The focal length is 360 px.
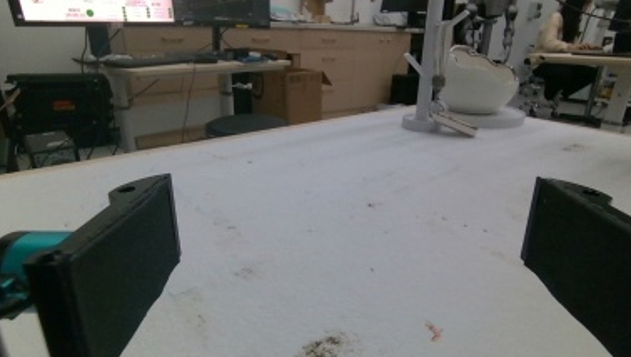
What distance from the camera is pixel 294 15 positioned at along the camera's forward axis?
9.138 ft

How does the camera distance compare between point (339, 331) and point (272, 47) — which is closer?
point (339, 331)

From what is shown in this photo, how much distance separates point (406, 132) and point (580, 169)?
0.22 metres

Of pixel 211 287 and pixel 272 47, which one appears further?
pixel 272 47

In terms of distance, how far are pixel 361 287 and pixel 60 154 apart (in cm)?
157.2

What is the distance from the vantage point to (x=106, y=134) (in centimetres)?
230.0

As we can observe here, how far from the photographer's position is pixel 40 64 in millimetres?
2443

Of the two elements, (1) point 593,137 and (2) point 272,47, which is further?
(2) point 272,47

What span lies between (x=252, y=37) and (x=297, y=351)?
2.53m

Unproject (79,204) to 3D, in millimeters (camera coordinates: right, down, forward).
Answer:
(-195, 21, 296)

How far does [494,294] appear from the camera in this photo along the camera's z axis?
20.6cm

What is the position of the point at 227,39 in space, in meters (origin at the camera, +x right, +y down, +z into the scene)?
(-0.569, -0.905, 2.323)

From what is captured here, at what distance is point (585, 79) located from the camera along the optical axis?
2734 mm

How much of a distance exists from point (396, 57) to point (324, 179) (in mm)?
3210

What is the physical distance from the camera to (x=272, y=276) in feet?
0.71

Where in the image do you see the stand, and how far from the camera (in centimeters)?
[429,50], 51.5 centimeters

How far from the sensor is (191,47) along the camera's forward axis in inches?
92.96

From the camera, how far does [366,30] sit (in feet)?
9.81
